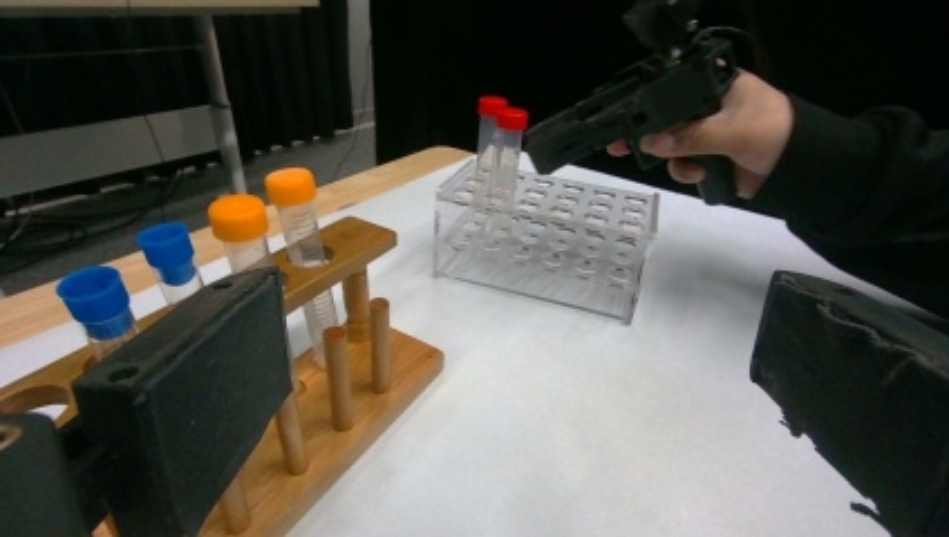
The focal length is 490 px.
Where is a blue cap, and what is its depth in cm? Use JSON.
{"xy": [162, 240], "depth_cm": 17.3}
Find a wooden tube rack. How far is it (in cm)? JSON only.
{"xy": [386, 385], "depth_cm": 25.5}
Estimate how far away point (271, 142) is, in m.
2.312
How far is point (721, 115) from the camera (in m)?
0.303
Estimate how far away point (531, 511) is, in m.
0.222
